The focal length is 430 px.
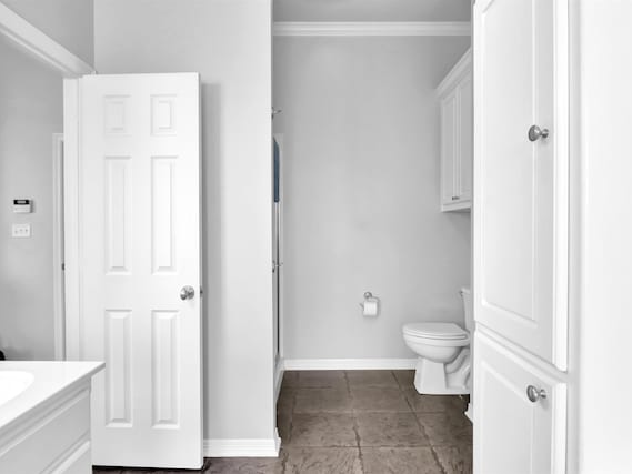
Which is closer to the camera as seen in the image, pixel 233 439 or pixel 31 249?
pixel 233 439

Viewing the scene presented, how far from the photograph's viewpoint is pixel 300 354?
3696 millimetres

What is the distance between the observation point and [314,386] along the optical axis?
10.8 feet

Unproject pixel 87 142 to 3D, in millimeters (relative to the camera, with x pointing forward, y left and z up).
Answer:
(2200, 1140, 471)

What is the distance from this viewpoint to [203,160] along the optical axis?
90.8 inches

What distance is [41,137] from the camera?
339cm

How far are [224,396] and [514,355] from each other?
175 cm

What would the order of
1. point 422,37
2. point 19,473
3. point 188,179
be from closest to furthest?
point 19,473, point 188,179, point 422,37

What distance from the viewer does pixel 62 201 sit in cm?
343

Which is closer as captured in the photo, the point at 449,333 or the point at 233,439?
the point at 233,439

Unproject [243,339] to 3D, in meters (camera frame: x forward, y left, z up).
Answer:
(2.32, 0.38, -0.54)

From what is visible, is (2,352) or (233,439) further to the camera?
(2,352)

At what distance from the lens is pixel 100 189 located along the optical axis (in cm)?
221

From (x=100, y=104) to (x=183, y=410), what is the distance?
157 centimetres

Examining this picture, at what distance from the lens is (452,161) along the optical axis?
10.8 ft

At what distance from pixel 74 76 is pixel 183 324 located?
135 cm

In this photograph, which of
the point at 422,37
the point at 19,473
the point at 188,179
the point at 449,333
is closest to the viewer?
the point at 19,473

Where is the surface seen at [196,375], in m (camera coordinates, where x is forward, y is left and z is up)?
(2.18, 0.60, -0.69)

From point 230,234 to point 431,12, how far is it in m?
2.46

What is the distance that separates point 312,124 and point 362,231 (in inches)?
39.0

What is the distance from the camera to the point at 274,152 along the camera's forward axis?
124 inches

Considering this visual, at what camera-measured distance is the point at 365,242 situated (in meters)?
3.67

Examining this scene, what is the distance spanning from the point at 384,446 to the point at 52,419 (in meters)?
1.83
